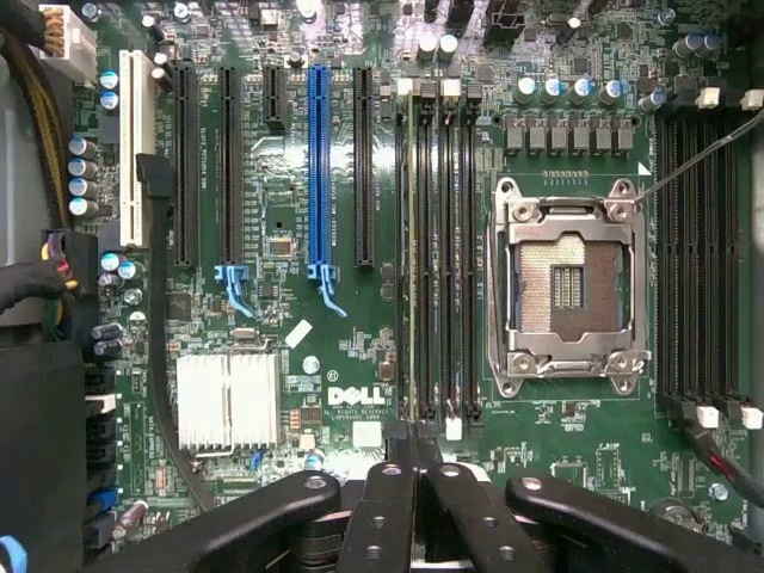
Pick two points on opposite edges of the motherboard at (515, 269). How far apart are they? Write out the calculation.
Real size ≈ 30.7 cm
Endpoints: (101, 271), (749, 269)
Apparent size = sqrt((749 - 101)^2 + (271 - 269)^2) = 648 px
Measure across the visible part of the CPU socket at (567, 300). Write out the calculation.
Real size ≈ 8.4 cm
Endpoints: (565, 197), (569, 377)
Apparent size = sqrt((569 - 565)^2 + (377 - 197)^2) = 180 px
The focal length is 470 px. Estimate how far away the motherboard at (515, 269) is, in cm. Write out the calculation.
Distance from the camera = focal length * real size / apparent size = 470 * 30.7 / 648 = 22.3 cm
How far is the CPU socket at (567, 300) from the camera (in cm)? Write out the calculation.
Distance from the camera = focal length * real size / apparent size = 470 * 8.4 / 180 = 21.9 cm
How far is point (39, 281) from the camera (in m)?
0.160
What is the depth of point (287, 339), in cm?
22.0
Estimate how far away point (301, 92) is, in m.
0.220
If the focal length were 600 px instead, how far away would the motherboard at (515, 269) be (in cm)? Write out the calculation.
Distance from the camera = focal length * real size / apparent size = 600 * 30.7 / 648 = 28.4 cm
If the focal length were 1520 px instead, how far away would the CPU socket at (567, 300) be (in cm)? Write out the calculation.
Distance from the camera = focal length * real size / apparent size = 1520 * 8.4 / 180 = 70.9 cm
